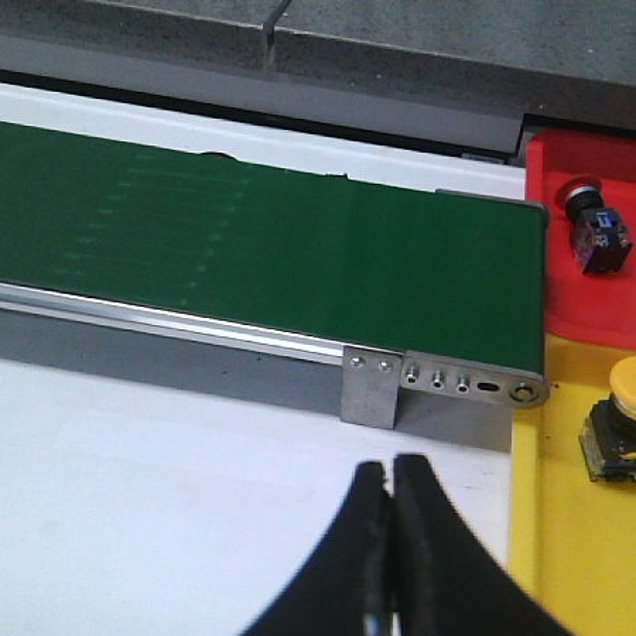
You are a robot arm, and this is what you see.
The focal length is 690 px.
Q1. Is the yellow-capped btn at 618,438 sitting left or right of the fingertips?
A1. right

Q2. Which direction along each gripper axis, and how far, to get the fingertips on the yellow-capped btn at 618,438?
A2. right: 12.2 cm, down: 12.2 cm and forward: 23.8 cm

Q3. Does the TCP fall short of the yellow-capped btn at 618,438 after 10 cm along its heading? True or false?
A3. true

